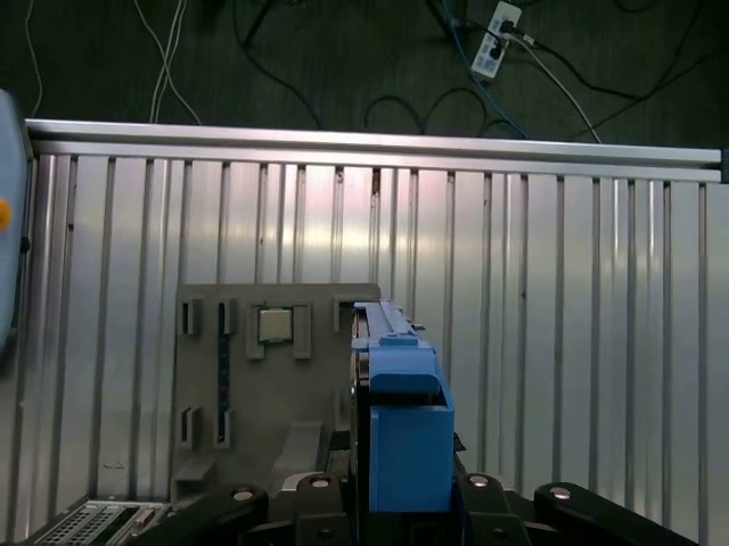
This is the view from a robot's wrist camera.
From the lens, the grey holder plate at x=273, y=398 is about 46 cm away.
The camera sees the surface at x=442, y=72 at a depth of 135 cm.
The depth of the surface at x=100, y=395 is 46 cm.
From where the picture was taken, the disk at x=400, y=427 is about 11 cm away.
